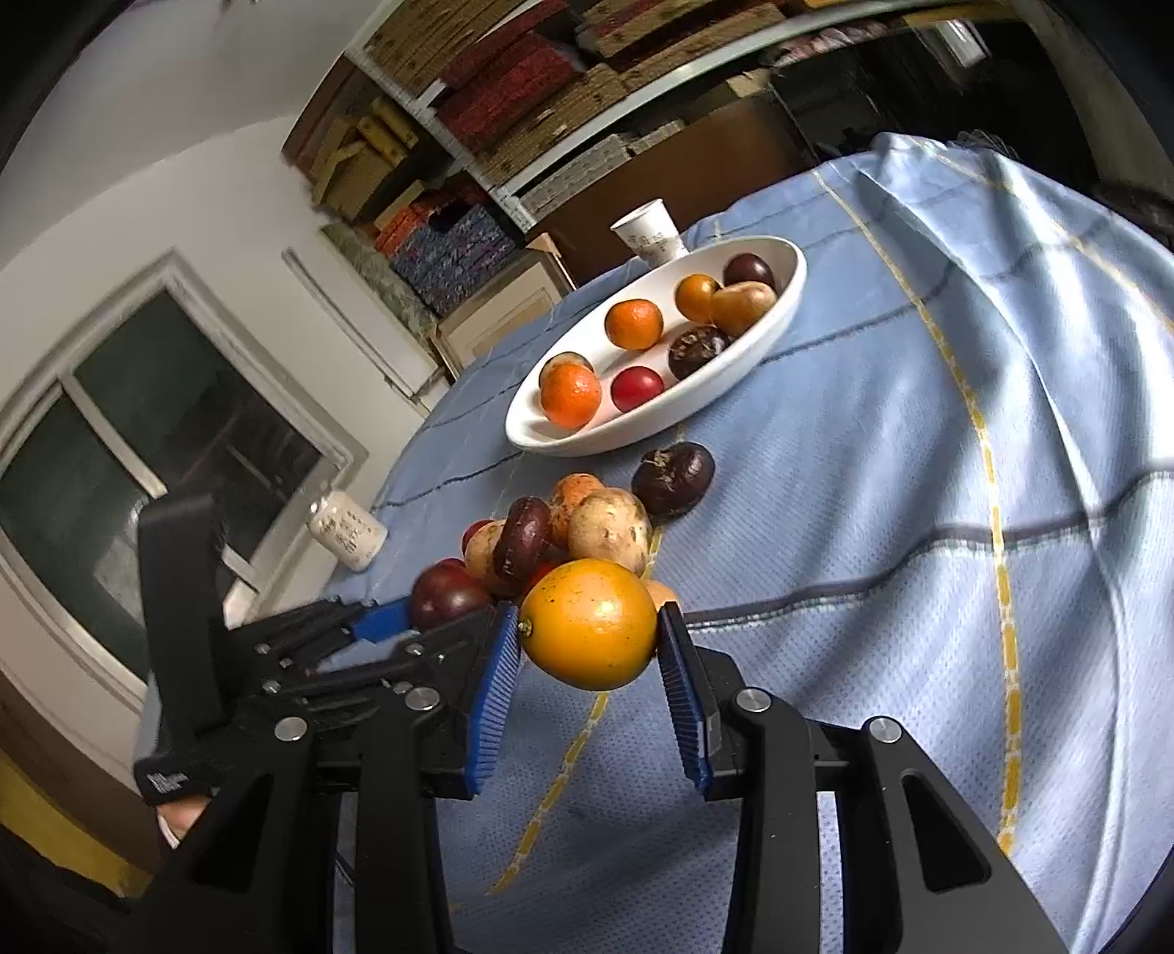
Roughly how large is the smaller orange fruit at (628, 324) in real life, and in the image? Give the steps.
Physical size ≈ 4.6 cm
Opposite edges: (604, 324), (663, 324)
Size in the image = 663 - 604 = 59 px
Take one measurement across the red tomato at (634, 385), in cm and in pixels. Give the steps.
Physical size ≈ 3.1 cm
Opposite edges: (612, 399), (656, 373)
Size in the image = √((656 - 612)² + (399 - 373)²) = 51 px
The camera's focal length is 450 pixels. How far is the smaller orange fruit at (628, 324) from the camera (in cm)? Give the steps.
Distance = focal length × physical size / size in the image = 450 × 4.6 / 59 = 35.1 cm
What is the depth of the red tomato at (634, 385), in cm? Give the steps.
Distance = focal length × physical size / size in the image = 450 × 3.1 / 51 = 27.4 cm
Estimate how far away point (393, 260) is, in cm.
156.6
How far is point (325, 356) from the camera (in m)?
1.368
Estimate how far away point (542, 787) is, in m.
0.148
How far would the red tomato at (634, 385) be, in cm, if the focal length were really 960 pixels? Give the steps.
Distance = focal length × physical size / size in the image = 960 × 3.1 / 51 = 58.4 cm
